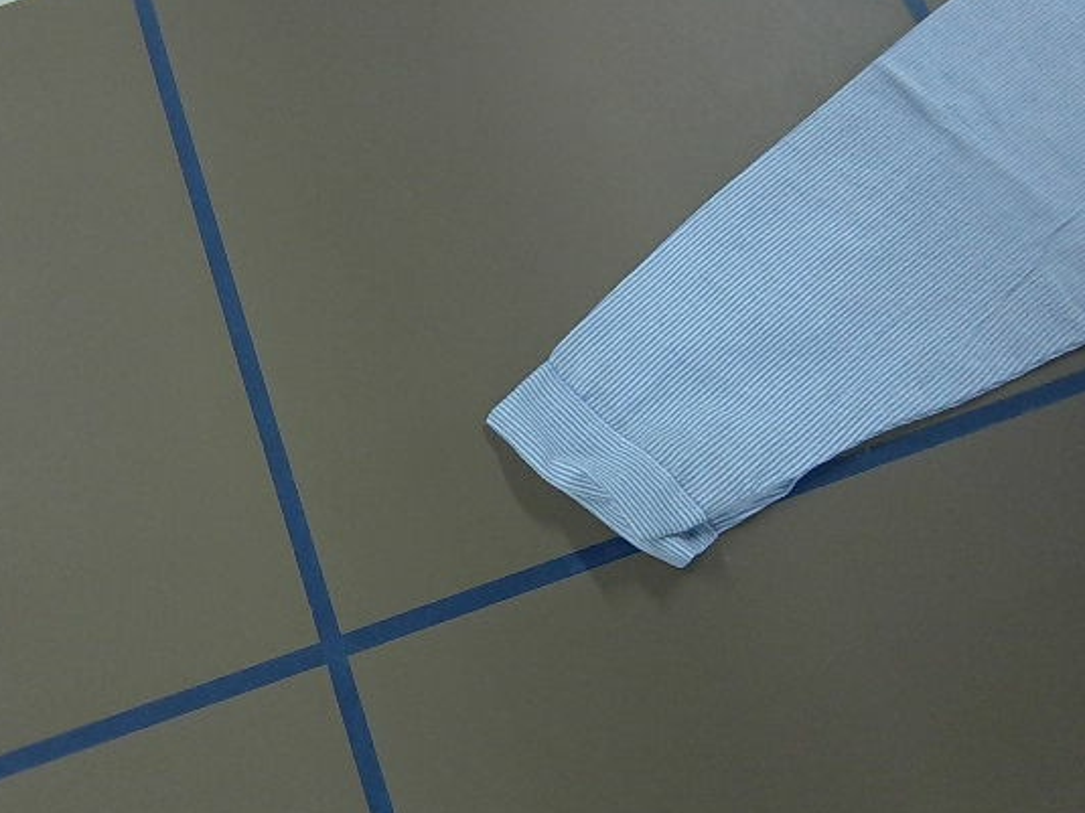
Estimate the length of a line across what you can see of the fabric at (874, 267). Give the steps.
Actual span ≈ 15.7 cm
Edge pixels: (775, 148), (978, 392)
Apparent span = √((978 − 775)² + (392 − 148)²) = 317 px
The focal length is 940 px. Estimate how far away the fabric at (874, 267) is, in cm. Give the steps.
Distance from the camera = focal length × actual span ÷ apparent span = 940 × 15.7 ÷ 317 = 46.6 cm
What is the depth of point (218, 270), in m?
0.488
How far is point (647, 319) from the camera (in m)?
0.469
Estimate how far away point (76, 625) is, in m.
0.442
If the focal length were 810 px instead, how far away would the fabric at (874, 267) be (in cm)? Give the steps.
Distance from the camera = focal length × actual span ÷ apparent span = 810 × 15.7 ÷ 317 = 40.1 cm
